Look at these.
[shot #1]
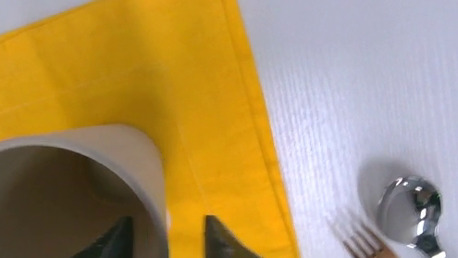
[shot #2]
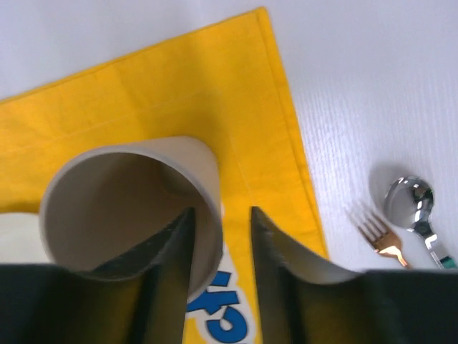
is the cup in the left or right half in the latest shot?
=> Left.
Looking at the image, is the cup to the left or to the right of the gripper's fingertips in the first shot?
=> Left.
